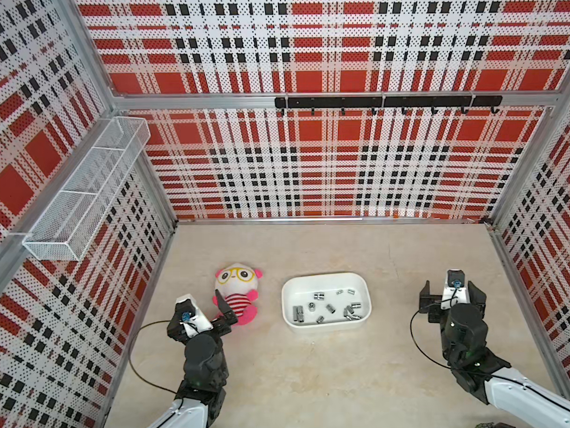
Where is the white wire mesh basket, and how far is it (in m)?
(65, 231), 0.695 m
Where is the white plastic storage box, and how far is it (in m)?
(309, 299), 1.028 m
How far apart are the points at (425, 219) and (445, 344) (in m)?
0.694
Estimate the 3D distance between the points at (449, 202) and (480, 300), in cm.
57.2
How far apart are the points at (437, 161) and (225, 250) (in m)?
0.757
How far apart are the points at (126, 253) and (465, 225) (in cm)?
113.2
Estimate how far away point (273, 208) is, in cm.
127.1
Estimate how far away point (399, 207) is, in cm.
127.9
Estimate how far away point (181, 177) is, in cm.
114.3
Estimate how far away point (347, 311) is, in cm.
99.7
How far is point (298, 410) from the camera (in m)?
0.836
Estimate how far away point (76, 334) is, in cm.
79.5
